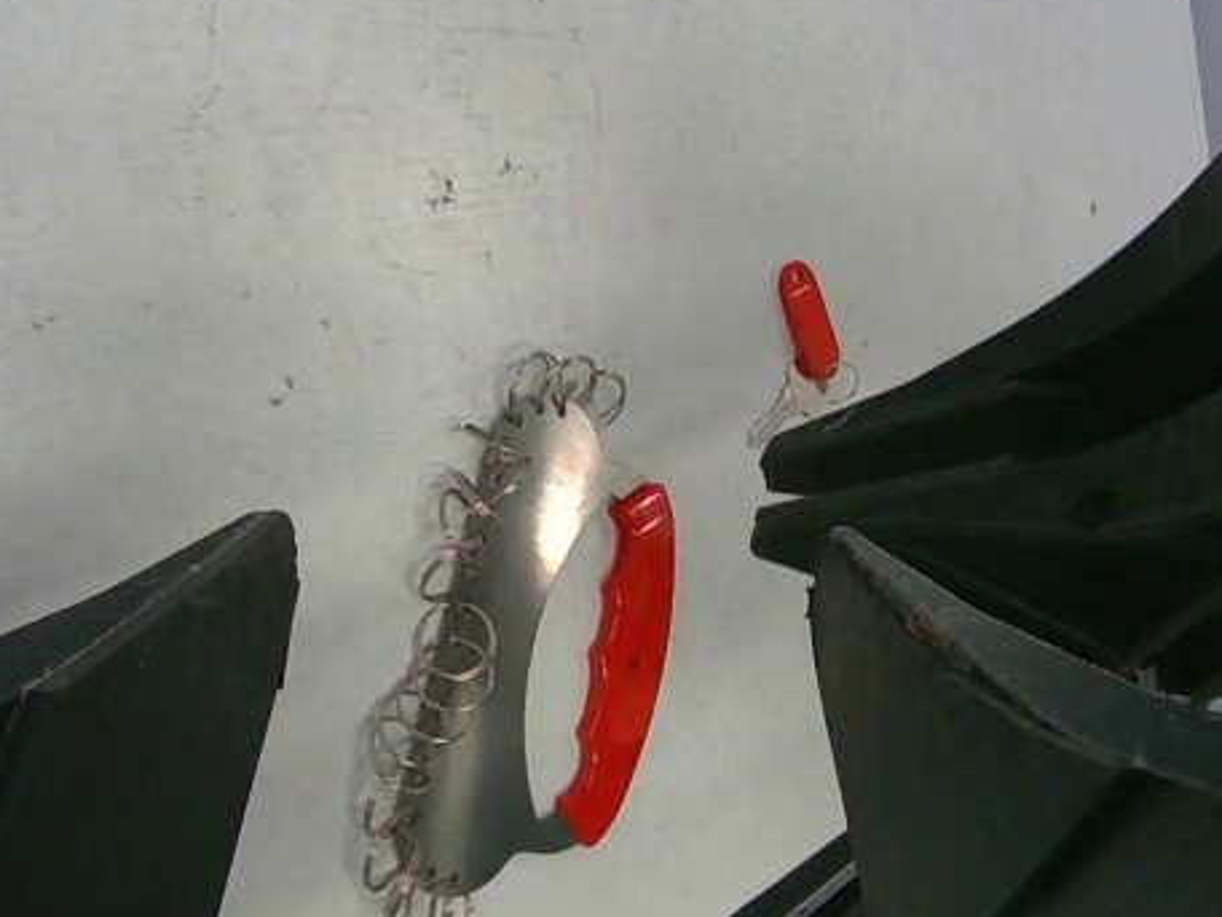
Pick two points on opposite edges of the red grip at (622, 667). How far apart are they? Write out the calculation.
Real size ≈ 11.6 cm
Opposite edges: (590, 843), (656, 487)
Apparent size = sqrt((656 - 590)^2 + (843 - 487)^2) = 362 px
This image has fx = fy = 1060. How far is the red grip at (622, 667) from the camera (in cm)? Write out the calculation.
Distance from the camera = focal length * real size / apparent size = 1060 * 11.6 / 362 = 34.0 cm
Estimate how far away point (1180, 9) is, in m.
0.693
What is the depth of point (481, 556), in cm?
31.7
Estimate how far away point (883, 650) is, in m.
0.111
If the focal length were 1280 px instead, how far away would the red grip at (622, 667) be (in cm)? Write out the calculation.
Distance from the camera = focal length * real size / apparent size = 1280 * 11.6 / 362 = 41.0 cm
